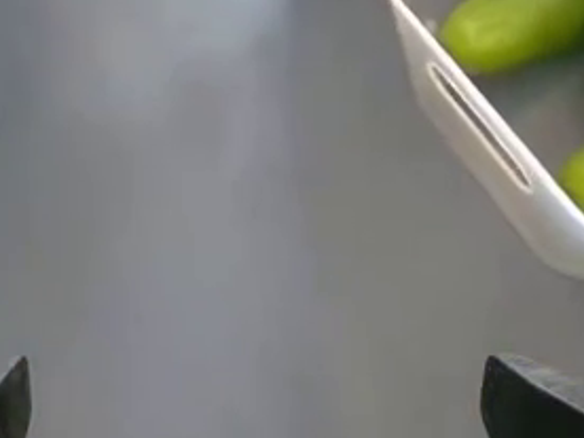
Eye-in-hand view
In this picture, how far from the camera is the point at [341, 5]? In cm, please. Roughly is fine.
Roughly 35 centimetres.
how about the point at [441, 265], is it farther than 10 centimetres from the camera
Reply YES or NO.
YES
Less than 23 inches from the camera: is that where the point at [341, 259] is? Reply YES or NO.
YES
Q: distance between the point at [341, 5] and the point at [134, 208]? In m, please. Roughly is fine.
That's roughly 0.14 metres.
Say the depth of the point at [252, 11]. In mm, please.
About 355 millimetres.
